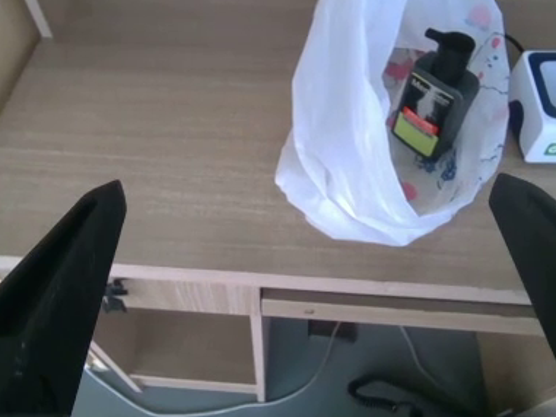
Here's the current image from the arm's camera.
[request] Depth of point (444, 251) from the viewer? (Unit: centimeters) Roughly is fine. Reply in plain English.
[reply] The camera is separated from point (444, 251) by 45 cm.
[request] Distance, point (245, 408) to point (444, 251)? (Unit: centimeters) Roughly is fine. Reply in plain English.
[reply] A string stretched from point (245, 408) to point (444, 251) would measure 71 cm.
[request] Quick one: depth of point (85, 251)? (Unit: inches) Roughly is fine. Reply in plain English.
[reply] Point (85, 251) sits 4 in from the camera.
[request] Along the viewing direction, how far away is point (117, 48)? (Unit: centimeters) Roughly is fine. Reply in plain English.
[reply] Looking through the camera, point (117, 48) is about 59 cm away.
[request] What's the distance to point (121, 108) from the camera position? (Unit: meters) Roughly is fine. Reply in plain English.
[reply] In this image, the depth of point (121, 108) is roughly 0.53 m.
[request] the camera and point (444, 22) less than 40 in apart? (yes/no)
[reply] yes
